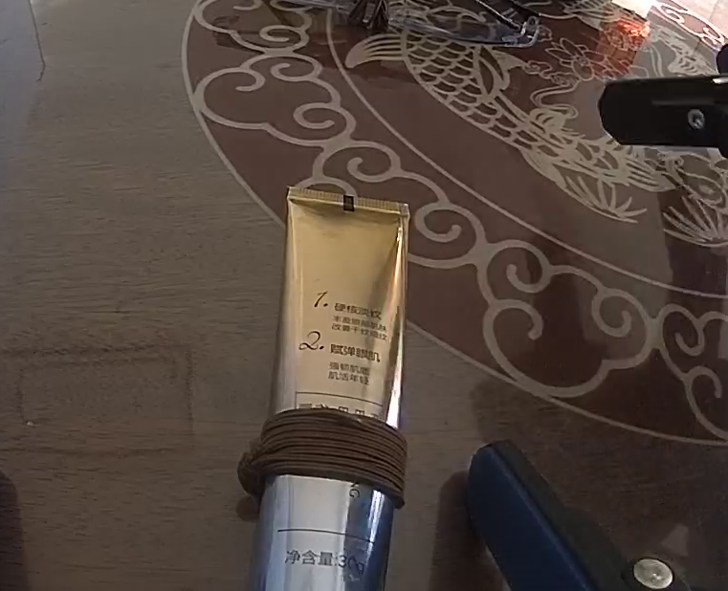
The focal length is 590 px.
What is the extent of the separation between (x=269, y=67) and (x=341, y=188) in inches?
2.53

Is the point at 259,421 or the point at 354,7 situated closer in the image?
the point at 259,421

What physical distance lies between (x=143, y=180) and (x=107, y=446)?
79 millimetres

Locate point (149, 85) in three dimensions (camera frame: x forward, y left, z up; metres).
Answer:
(0.181, 0.070, 0.072)

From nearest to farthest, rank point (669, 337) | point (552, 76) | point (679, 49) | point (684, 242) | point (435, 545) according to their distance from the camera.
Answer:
point (435, 545) < point (669, 337) < point (684, 242) < point (552, 76) < point (679, 49)

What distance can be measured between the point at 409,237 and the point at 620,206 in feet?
0.269

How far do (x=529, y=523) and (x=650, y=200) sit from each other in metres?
0.143

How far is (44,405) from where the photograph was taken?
113 millimetres

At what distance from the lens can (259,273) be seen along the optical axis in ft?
0.472

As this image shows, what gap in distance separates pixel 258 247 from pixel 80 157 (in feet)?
0.209

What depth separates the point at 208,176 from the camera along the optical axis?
16.0cm

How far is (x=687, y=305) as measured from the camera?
0.547ft

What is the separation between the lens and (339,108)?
0.614 ft

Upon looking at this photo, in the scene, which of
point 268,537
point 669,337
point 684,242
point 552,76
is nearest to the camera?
point 268,537

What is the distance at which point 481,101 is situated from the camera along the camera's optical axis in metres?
0.205

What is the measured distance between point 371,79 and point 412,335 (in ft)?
0.341

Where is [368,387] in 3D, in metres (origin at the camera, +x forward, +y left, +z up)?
(0.110, -0.001, -0.017)

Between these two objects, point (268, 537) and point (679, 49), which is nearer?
point (268, 537)

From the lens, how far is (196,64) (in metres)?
0.191

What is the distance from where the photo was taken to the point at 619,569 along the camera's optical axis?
7.6cm

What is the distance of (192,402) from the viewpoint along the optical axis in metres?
0.121

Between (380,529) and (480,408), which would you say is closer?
(380,529)

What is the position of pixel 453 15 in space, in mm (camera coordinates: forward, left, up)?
(244, -46, 124)
